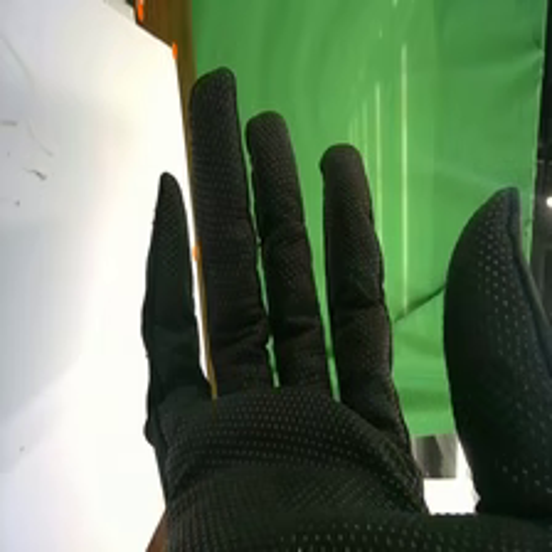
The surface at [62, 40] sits 8.2 in from the camera.
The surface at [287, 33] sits 46.1 in from the camera.
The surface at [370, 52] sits 45.6 in from the camera.
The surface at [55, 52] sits 8.0 in from the camera.
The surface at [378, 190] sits 48.0 in from the camera.
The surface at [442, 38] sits 43.9 in from the camera.
